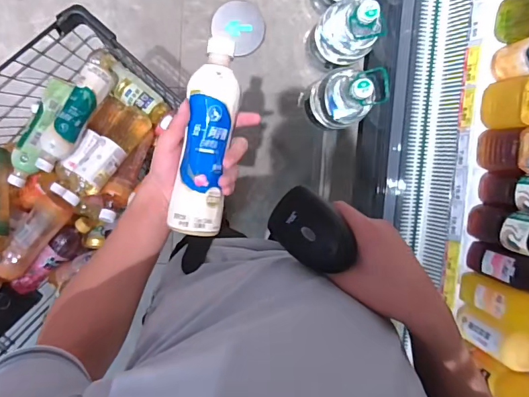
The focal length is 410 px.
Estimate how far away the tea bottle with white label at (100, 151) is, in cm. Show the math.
Edges: (138, 108), (63, 199)
Real size ≈ 23.4 cm
Size in the image = √((138 - 63)² + (199 - 108)²) = 118 px
Depth = focal length × real size / size in the image = 410 × 23.4 / 118 = 81.3 cm
